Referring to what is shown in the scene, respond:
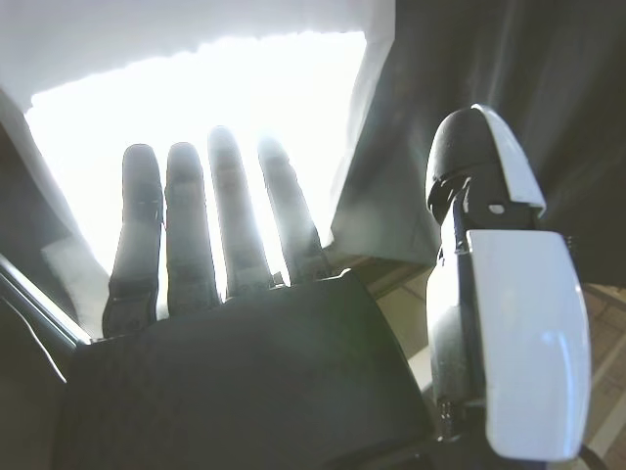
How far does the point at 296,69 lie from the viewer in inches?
18.19

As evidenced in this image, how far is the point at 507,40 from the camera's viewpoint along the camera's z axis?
0.609 metres

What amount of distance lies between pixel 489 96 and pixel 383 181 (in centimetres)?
28.9

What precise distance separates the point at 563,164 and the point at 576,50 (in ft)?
0.784

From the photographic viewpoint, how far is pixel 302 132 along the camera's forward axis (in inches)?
21.50

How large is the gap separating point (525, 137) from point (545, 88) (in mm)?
106

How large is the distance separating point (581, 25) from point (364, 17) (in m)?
0.482

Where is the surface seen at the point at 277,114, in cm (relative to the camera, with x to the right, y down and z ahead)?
(-6.0, -22.0, 49.3)

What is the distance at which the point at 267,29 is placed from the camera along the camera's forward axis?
0.401m

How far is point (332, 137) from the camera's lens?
0.594m

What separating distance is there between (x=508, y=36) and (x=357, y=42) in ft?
1.177

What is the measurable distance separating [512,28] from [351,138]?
0.397 meters

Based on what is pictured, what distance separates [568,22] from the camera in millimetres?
585

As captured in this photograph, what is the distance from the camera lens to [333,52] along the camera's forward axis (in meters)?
0.482

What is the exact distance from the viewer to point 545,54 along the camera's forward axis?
61.7 cm

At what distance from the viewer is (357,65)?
1.721 ft

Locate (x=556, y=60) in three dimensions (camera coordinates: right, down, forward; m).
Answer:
(0.509, -0.405, 0.619)

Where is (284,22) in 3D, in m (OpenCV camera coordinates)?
(-0.041, -0.309, 0.407)
